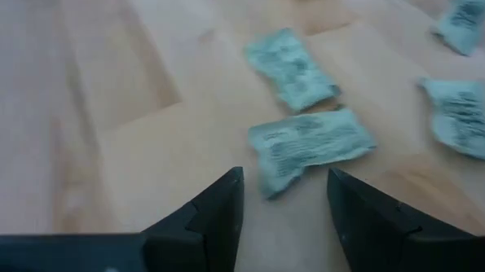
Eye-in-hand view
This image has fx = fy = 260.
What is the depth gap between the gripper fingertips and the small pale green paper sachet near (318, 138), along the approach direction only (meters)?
0.013 m
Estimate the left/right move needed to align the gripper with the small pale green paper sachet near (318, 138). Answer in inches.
right by 0.6 in
